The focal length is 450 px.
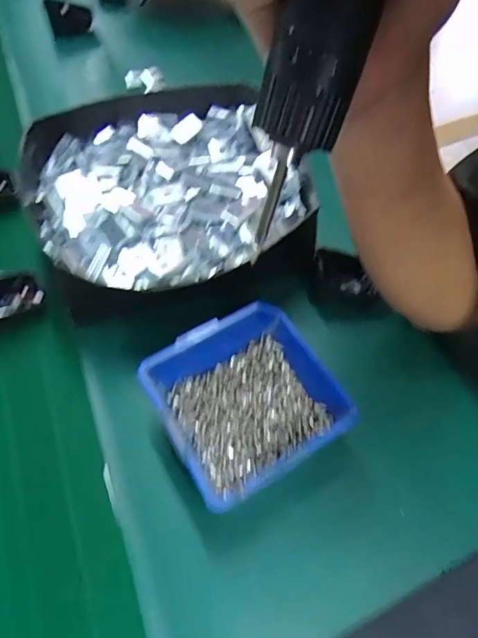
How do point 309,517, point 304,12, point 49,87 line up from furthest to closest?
point 49,87 → point 309,517 → point 304,12

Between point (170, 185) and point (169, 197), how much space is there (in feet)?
0.036

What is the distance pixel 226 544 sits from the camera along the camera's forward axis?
1.063ft

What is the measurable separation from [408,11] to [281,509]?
1.022ft

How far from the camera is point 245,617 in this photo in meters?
0.296

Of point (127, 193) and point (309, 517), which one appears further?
point (127, 193)

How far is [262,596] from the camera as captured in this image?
304 mm

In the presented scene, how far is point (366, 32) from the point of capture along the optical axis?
15.4cm

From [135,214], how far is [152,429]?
17.7 cm

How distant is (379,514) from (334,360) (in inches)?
4.90

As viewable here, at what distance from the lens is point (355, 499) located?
33.5 centimetres

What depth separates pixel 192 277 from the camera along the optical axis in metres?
0.352

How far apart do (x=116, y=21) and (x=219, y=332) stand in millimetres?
650

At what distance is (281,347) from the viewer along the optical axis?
35.6 centimetres

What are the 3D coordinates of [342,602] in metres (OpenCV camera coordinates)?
(0.068, 0.187, 0.296)

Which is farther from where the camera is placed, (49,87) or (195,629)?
(49,87)

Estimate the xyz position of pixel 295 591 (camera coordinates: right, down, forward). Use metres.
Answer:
(0.038, 0.185, 0.305)

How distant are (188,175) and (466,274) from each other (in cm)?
24.8

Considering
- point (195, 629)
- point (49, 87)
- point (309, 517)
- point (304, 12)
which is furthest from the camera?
point (49, 87)

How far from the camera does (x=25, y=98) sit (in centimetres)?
71.1

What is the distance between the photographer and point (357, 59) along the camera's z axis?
0.158 meters

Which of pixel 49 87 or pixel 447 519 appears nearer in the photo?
pixel 447 519

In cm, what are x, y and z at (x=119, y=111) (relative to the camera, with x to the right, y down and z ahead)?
(-11.9, -20.7, 44.8)
